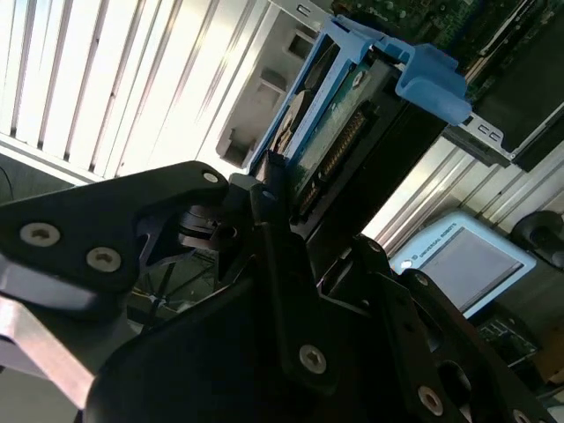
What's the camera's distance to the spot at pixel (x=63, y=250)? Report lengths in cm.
around 6.6 centimeters
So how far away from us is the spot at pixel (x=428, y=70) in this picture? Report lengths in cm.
around 9.8 centimeters
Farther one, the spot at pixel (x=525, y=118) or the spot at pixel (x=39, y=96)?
the spot at pixel (x=39, y=96)
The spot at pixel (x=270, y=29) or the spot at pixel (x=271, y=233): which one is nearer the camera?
the spot at pixel (x=271, y=233)
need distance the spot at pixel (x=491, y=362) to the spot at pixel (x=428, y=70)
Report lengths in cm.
around 8.2 centimeters
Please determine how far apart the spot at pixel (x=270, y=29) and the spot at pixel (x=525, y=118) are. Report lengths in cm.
around 31.3 centimeters
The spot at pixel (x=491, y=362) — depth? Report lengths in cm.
around 9.2 centimeters
